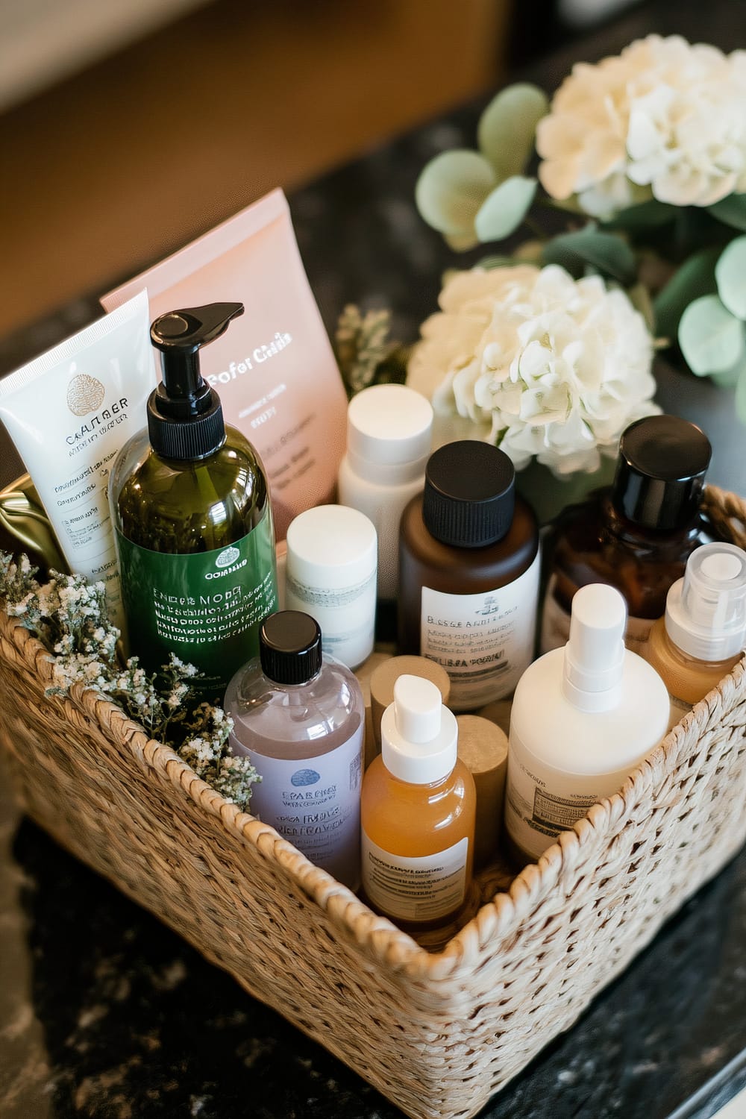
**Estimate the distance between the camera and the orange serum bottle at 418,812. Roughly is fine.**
21 inches

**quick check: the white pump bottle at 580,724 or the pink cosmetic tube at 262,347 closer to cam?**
The white pump bottle

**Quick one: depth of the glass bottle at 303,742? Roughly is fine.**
21 inches

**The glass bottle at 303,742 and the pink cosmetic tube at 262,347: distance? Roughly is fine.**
6 inches

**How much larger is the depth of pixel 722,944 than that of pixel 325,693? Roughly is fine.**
3 inches

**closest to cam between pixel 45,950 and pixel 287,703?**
Pixel 287,703

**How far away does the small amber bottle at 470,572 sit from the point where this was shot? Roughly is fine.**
23 inches

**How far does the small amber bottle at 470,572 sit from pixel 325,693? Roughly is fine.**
3 inches

